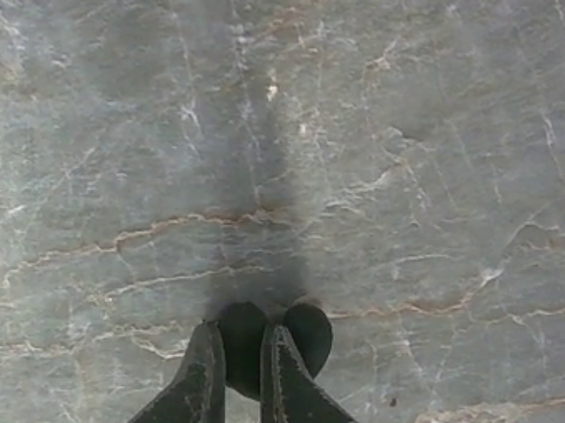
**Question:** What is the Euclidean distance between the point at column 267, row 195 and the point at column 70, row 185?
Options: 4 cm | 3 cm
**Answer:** 4 cm

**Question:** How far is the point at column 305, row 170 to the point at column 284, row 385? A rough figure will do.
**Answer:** 6 cm

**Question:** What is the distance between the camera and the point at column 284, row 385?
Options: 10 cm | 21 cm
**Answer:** 10 cm

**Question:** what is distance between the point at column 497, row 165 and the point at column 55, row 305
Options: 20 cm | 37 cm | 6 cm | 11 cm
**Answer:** 11 cm

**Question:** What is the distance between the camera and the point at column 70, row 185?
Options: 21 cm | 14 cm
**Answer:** 14 cm

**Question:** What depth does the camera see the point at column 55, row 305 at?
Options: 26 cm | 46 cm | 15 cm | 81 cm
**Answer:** 15 cm

